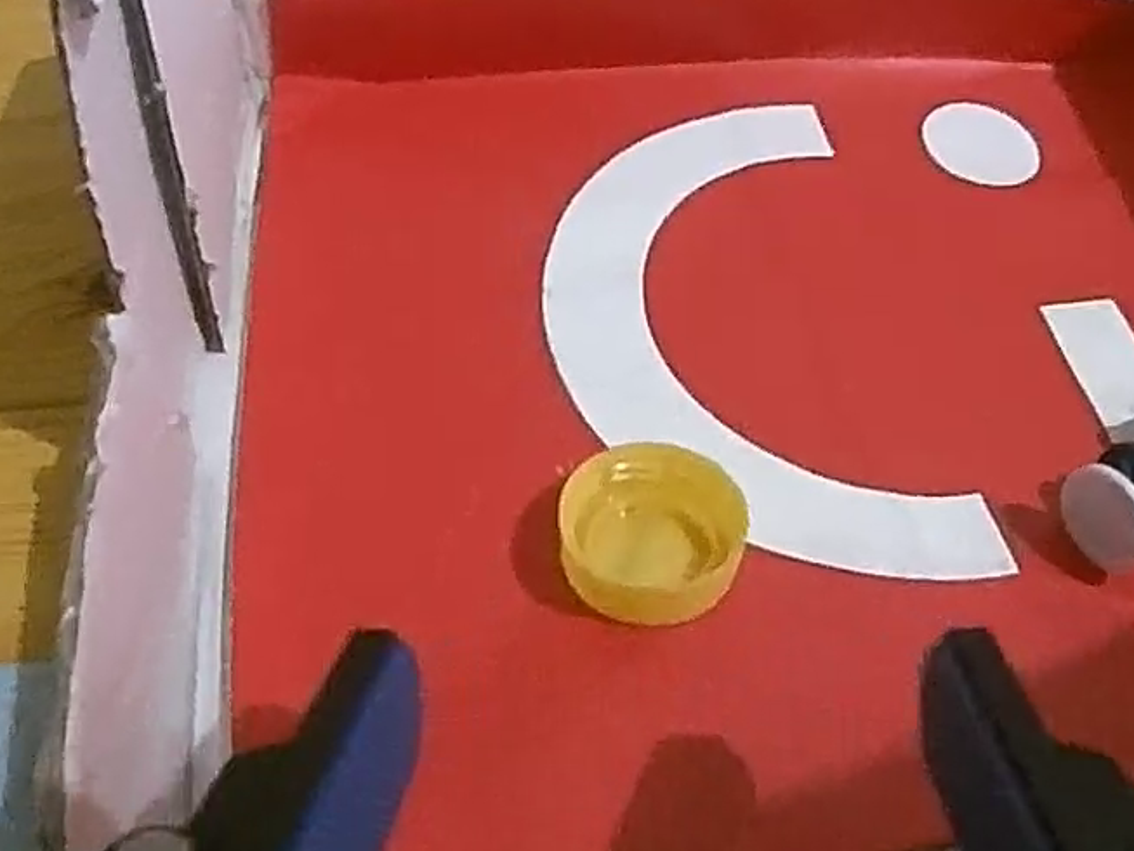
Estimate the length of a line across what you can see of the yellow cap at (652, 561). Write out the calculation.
True size ≈ 3.1 cm
Edge pixels: (652, 443), (652, 626)
Apparent size = 626 - 443 = 183 px
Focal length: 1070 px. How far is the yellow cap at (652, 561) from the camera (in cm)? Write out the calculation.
Depth = focal length · true size / apparent size = 1070 · 3.1 / 183 = 18.1 cm
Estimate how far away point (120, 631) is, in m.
0.123
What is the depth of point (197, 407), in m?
0.182
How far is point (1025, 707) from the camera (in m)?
0.096
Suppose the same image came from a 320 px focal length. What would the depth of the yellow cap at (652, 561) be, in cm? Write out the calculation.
Depth = focal length · true size / apparent size = 320 · 3.1 / 183 = 5.4 cm
